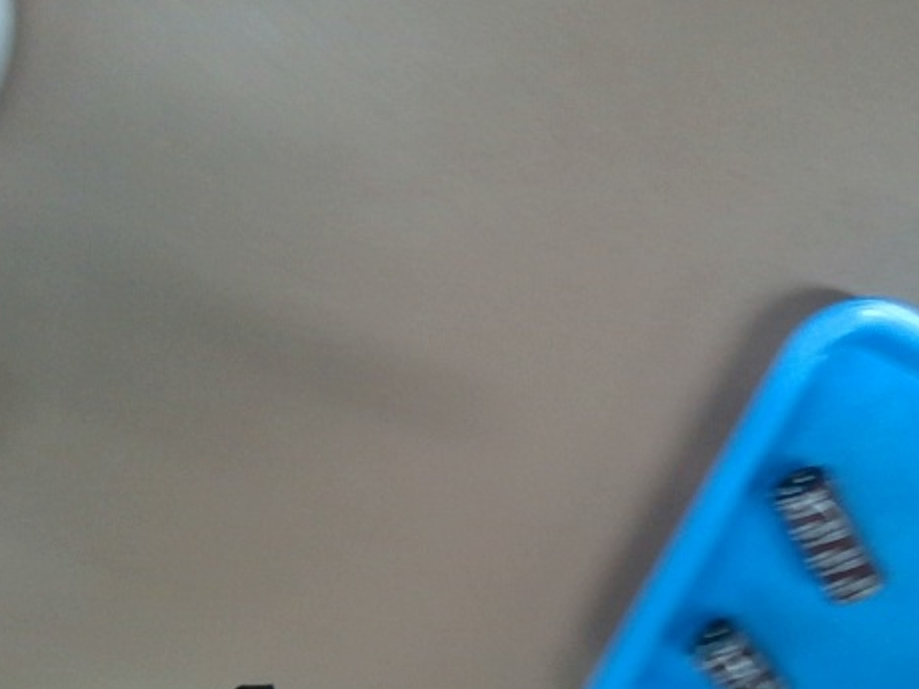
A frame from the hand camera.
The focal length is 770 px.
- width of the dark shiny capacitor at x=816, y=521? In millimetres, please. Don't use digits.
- twenty-six millimetres
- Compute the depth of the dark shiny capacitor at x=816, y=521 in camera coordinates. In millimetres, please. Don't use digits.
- three hundred fifty millimetres
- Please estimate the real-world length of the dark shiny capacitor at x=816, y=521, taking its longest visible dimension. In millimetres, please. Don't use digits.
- sixty-eight millimetres
